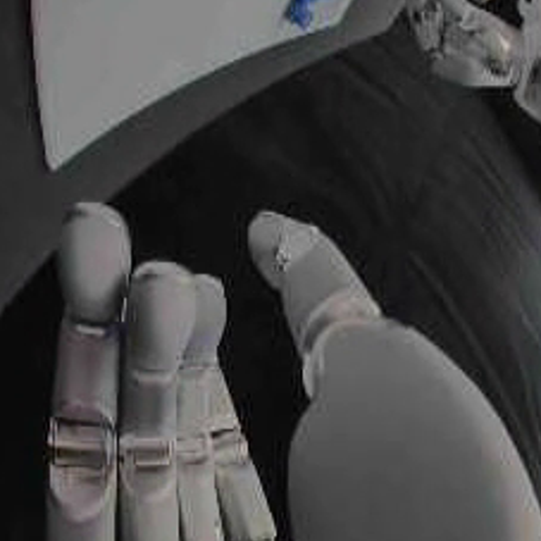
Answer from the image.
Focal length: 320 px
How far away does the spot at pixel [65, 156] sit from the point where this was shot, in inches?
7
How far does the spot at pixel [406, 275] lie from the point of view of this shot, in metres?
0.98
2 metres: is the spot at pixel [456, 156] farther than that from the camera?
No.
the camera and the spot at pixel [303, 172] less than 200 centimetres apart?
Yes.
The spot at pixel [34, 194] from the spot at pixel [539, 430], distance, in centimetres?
169
